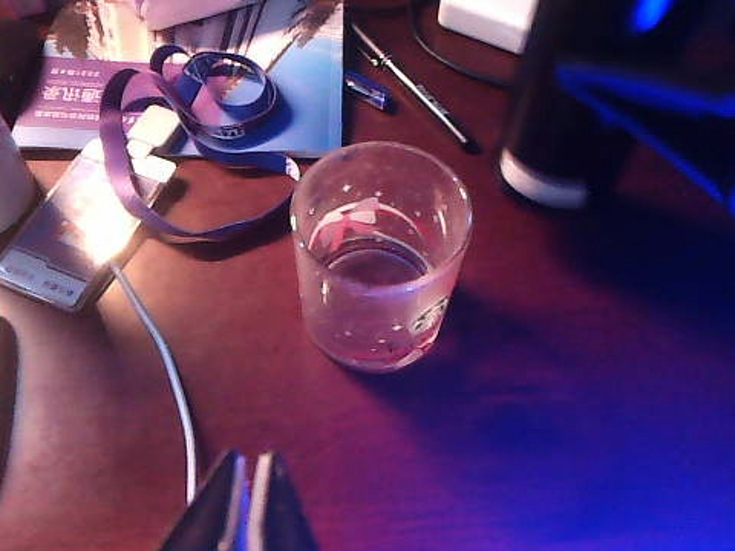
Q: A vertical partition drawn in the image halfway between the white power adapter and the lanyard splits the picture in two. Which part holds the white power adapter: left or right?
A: Right
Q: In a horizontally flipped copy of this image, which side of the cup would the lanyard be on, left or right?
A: Right
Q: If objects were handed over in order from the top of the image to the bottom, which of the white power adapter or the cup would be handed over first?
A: The white power adapter
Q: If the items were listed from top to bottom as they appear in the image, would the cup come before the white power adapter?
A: No
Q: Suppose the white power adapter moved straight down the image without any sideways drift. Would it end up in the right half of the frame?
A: Yes
